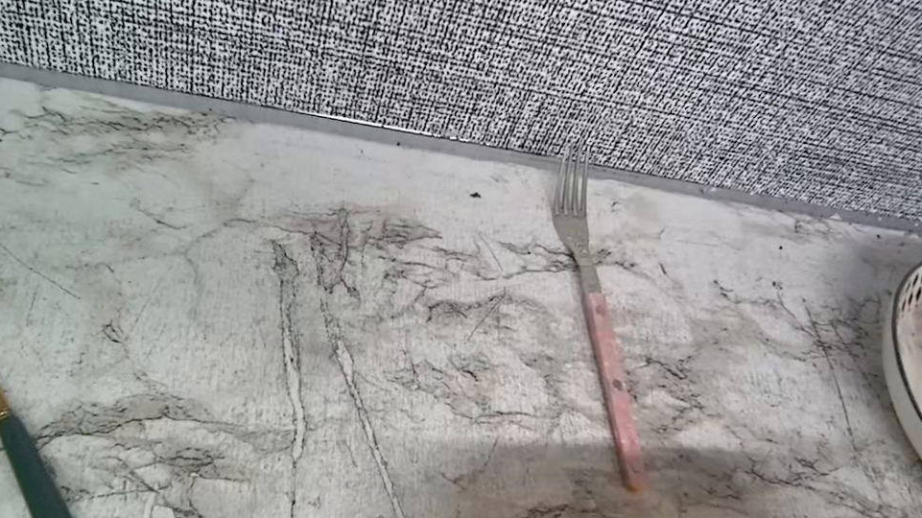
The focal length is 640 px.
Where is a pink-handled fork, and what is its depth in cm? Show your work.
Pixel: (572, 185)
Opposite edges: (563, 155), (628, 489)
Span in the image = √((628 − 563)² + (489 − 155)²) = 340 px
True span ≈ 21.3 cm
Depth = focal length × true span / span in the image = 640 × 21.3 / 340 = 40.1 cm
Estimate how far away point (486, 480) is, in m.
0.344
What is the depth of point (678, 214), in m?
0.458
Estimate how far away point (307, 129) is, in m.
0.414
